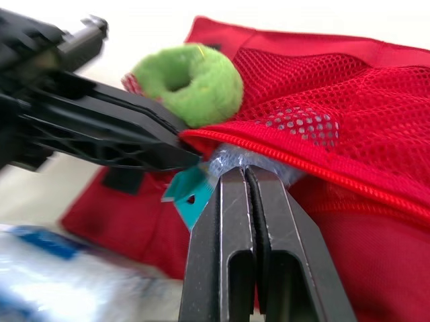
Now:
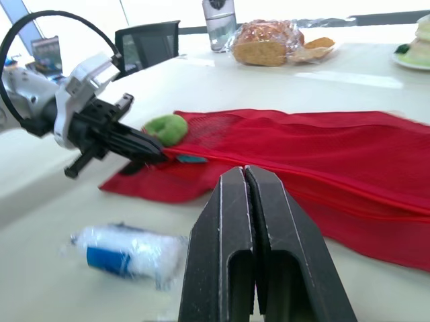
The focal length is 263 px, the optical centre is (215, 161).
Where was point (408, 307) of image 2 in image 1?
out of view
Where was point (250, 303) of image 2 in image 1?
on the gripper
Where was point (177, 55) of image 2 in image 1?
out of view
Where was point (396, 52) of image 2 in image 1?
out of view
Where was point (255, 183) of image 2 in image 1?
on the gripper
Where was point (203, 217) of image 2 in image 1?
on the gripper
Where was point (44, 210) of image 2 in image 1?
out of view
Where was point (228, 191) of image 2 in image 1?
on the gripper
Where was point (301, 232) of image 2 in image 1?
on the gripper
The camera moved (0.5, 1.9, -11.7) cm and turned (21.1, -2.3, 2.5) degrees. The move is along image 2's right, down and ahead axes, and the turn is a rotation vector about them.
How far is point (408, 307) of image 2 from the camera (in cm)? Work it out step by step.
Same point in image 1: out of view, so can't triangulate
Depth by eye ≈ 14.4 cm
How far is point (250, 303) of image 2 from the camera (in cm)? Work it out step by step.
Same point in image 1: it moves with the camera, so can't triangulate
Depth by eye ≈ 6.0 cm
